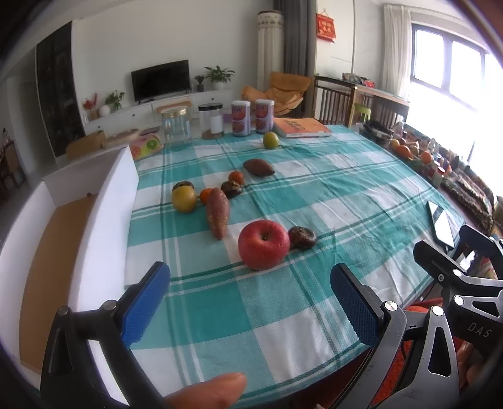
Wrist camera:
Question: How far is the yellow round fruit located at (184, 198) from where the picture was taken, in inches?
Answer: 12.9 in

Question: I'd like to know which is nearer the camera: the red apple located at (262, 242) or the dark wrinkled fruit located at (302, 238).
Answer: the red apple

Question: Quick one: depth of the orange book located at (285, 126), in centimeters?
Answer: 65.2 cm

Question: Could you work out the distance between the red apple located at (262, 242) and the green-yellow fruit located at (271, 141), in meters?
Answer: 0.391 m

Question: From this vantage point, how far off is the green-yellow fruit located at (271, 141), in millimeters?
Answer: 544 mm

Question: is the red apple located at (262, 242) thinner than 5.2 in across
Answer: yes

